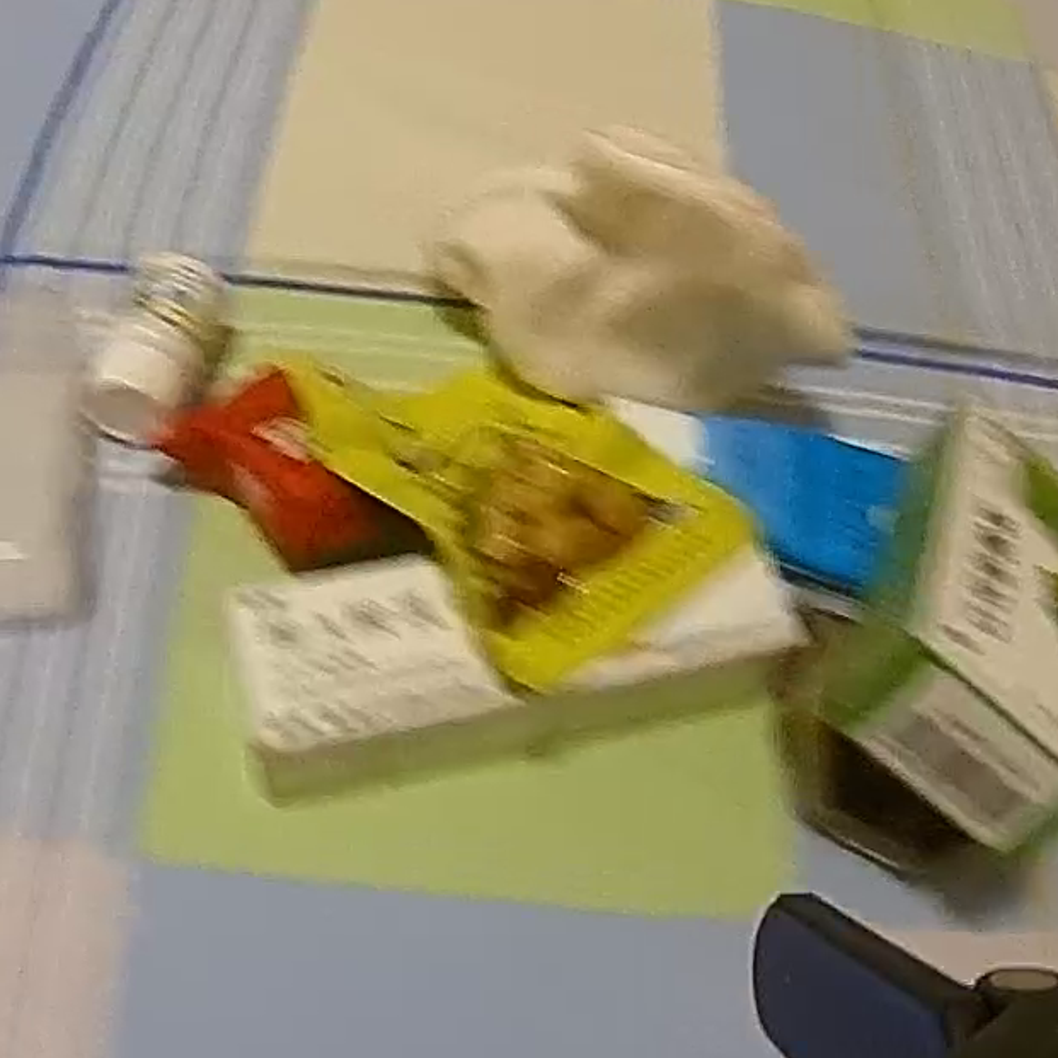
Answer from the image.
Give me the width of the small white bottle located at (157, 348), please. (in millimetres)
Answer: It's about 30 mm across.
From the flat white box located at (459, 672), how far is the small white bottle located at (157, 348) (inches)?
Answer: Somewhere around 4.6 in.
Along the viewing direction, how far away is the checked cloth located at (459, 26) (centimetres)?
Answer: Roughly 41.7 cm.
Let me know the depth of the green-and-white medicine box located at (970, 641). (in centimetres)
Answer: The green-and-white medicine box located at (970, 641) sits about 22.9 cm away.
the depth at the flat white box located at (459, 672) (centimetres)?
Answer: Somewhere near 26.9 cm.
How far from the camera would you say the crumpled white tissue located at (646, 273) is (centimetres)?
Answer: It's about 30.6 cm away.
